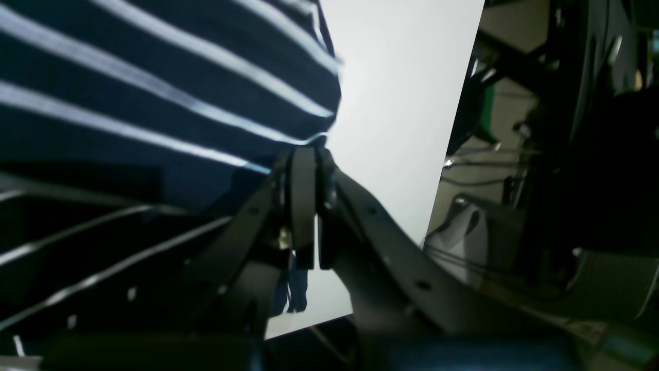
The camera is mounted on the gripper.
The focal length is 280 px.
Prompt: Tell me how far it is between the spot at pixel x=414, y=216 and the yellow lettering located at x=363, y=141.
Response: Can't see any yellow lettering

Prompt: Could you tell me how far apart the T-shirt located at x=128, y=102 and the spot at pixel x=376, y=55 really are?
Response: Around 19.8 cm

